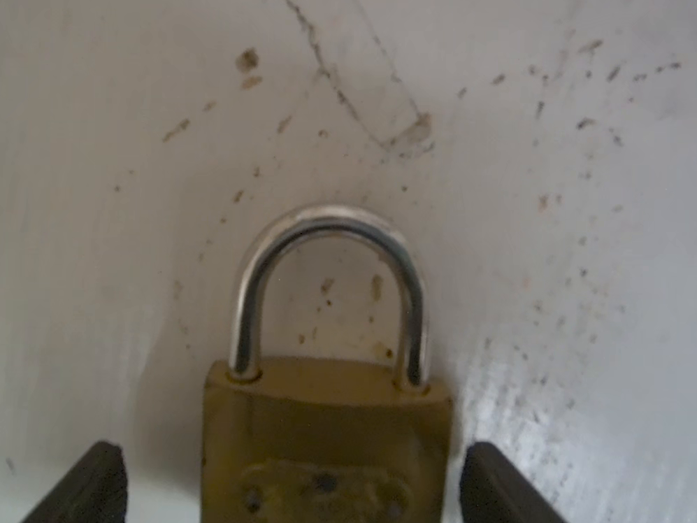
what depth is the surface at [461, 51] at The depth is 8.9 cm.
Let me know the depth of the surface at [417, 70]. It's about 9.0 cm away.
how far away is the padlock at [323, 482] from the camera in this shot Roughly 9.4 cm.
